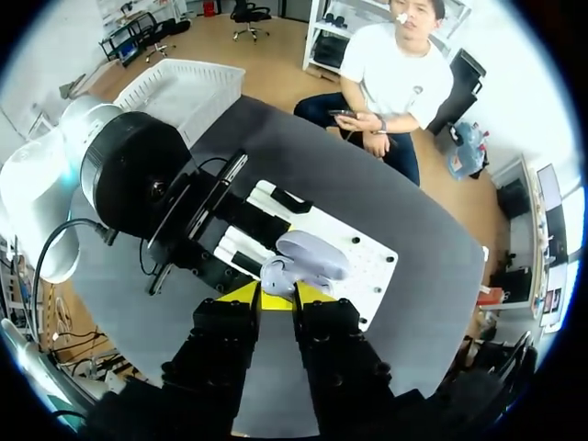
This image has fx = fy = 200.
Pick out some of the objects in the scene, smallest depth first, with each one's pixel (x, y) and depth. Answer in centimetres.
- white mounting plate: [372, 264]; 31.3 cm
- white plastic basket: [187, 96]; 41.7 cm

